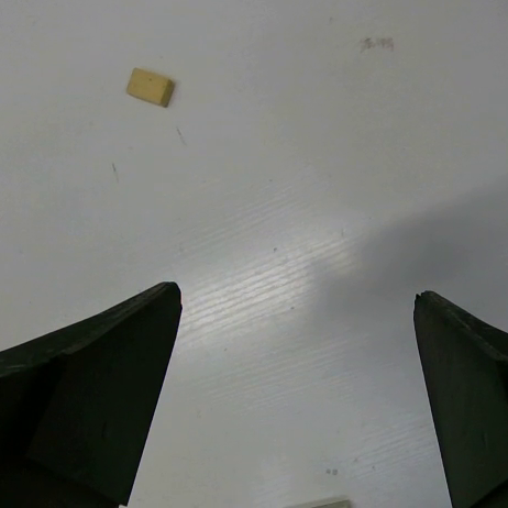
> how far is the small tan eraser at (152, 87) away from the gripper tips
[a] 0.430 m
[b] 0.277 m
[b] 0.277 m
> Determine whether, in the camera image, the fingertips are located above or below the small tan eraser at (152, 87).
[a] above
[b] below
[b] below
